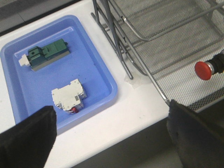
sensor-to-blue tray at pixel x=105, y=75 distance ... 18 in.
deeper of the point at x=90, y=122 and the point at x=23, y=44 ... The point at x=23, y=44.
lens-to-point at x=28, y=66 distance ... 19 in.
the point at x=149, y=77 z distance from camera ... 12 in.
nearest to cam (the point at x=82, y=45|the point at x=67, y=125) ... The point at x=67, y=125.
